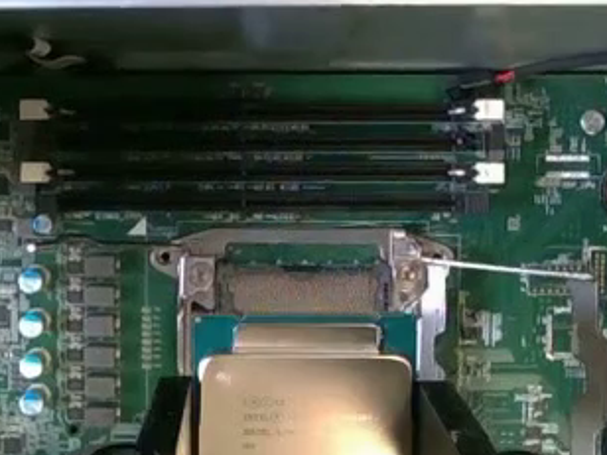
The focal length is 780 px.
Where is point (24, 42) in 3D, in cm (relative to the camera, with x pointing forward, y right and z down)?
(22.5, -8.4, -5.6)

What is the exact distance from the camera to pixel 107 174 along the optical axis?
10.43 inches

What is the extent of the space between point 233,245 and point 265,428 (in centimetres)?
13.1

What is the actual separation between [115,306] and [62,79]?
0.081m

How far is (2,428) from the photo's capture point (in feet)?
0.889

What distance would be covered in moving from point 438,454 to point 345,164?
0.149 metres

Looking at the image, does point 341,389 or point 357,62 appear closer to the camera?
point 341,389

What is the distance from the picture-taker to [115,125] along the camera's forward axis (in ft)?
0.869

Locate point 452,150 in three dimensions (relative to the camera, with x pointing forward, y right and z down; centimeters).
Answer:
(26.9, 5.0, -2.7)

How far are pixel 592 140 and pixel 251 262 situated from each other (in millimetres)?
126

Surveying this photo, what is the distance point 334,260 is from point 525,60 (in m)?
0.091

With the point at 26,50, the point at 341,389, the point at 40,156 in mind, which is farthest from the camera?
the point at 40,156

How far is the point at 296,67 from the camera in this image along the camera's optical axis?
0.865ft

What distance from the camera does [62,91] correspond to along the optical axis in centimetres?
26.2

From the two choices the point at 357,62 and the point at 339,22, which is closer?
the point at 339,22

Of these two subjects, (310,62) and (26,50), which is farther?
(310,62)

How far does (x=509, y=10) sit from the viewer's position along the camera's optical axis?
0.409ft

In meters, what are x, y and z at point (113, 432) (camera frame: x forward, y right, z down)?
(0.271, -0.067, 0.072)

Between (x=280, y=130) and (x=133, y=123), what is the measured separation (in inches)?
2.03

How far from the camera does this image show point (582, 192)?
276 millimetres

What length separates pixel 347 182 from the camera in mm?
270

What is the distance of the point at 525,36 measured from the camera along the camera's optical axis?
0.682ft

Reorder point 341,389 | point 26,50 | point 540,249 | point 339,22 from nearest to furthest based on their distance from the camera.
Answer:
point 341,389
point 339,22
point 26,50
point 540,249
